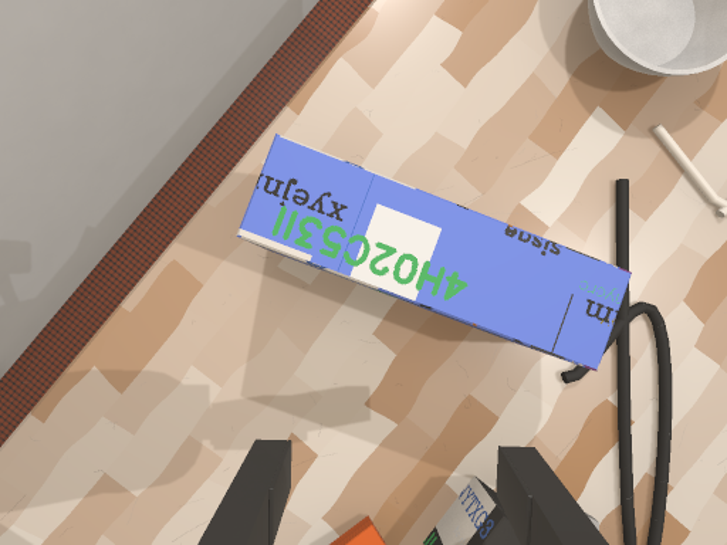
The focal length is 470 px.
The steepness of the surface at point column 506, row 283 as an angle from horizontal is 0 degrees.
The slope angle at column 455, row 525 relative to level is 90 degrees.
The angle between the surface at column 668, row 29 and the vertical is 90 degrees.
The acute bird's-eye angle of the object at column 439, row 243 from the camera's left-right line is 21 degrees.
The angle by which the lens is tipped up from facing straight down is 4 degrees.
